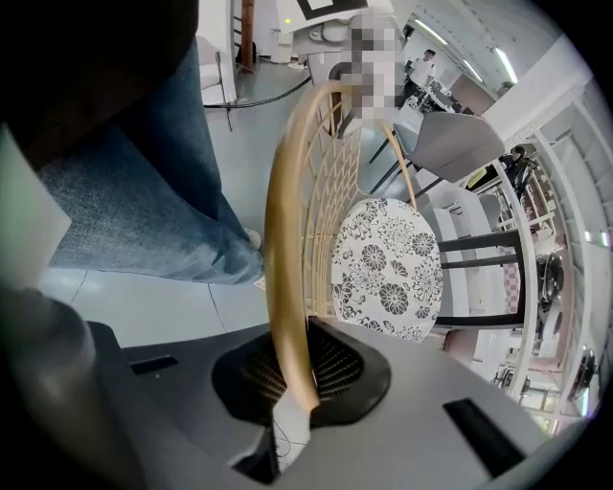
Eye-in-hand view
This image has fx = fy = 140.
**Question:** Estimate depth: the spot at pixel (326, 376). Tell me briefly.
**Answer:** The estimated depth of the spot at pixel (326, 376) from the camera is 2.8 in.

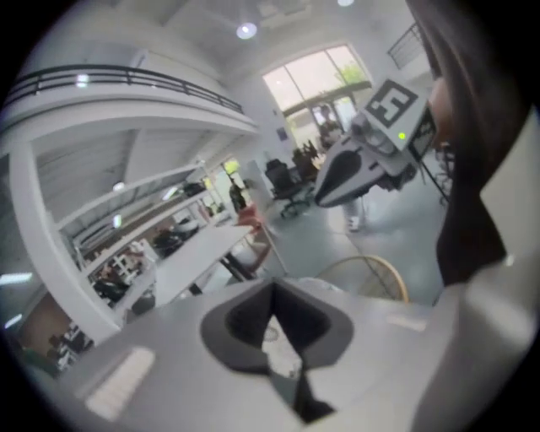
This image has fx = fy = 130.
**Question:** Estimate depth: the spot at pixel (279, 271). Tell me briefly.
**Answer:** The estimated depth of the spot at pixel (279, 271) from the camera is 55.5 in.

